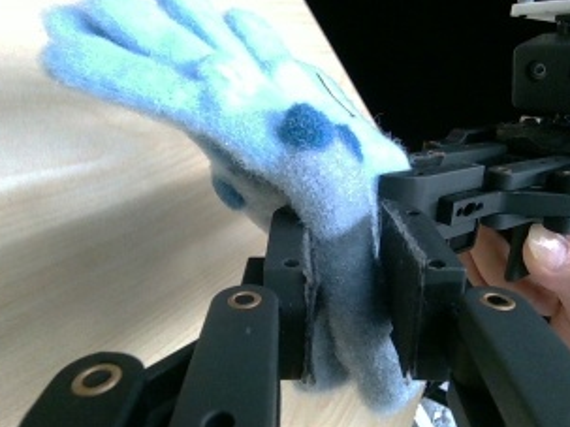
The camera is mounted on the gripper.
(1) How far does the camera sit from point [260, 253] (mm)? Roughly is fine. Format: JSON
Solution: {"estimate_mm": 234}
(2) the depth at point [520, 134] (mm)? Roughly is fine. Format: JSON
Solution: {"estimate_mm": 182}
(3) Tell me the distance between point [384, 341] and point [110, 108]. (Unit: mm) Roughly is fine. Format: JSON
Solution: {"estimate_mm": 174}
(4) Point [110, 108] or point [384, 341]: which one is farther away from the camera? Format: JSON
Solution: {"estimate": "point [110, 108]"}
(5) Estimate how far point [294, 277] lies from point [290, 31] in the physical scene. (Unit: mm) Roughly is fine. Format: JSON
Solution: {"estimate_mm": 378}
(6) If you measured from the camera, would point [294, 277] or point [190, 305] be closer? Format: JSON
Solution: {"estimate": "point [294, 277]"}
